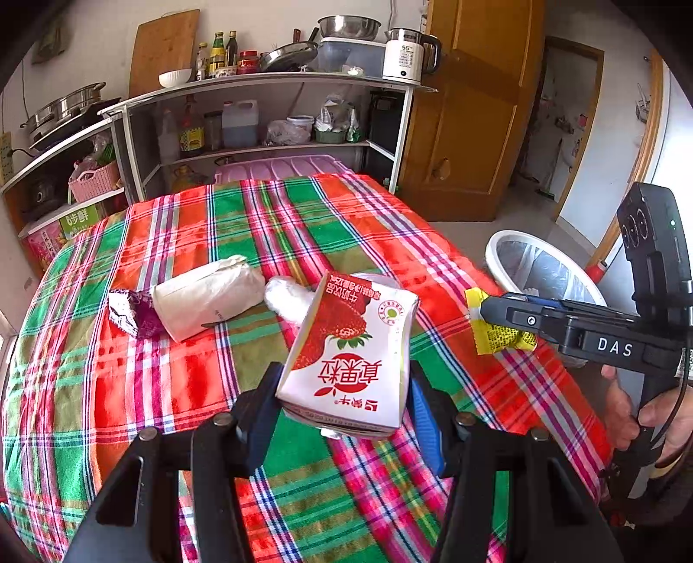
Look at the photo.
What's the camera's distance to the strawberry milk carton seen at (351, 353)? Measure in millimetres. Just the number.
107
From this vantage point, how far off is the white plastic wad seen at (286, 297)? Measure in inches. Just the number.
7.6
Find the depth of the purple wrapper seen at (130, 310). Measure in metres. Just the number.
0.144
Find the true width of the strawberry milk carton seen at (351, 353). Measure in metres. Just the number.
0.049
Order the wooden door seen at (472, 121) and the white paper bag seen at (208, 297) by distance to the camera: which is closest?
white paper bag
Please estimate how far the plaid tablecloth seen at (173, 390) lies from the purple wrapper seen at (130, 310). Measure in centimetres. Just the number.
6.5
